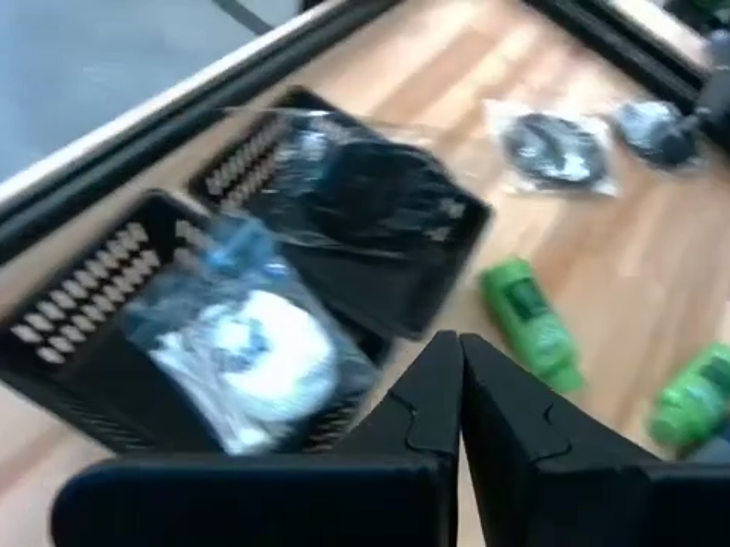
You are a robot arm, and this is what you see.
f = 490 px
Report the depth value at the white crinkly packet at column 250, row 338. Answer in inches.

Its depth is about 9.9 inches.

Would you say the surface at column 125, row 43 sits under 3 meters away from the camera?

Yep

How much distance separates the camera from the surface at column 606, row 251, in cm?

Depth: 39.6 centimeters.

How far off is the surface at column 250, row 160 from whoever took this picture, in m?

Approximately 0.318 meters.

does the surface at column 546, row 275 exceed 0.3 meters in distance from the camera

Yep

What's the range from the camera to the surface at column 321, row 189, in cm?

Approximately 30.0 centimeters.

